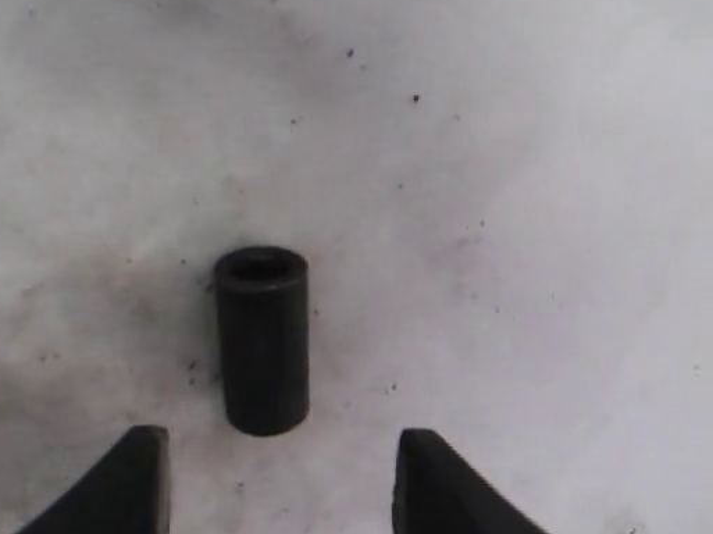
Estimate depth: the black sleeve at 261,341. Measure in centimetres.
13.3 cm
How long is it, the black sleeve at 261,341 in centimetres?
4.0 cm
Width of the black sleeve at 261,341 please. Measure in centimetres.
1.9 cm
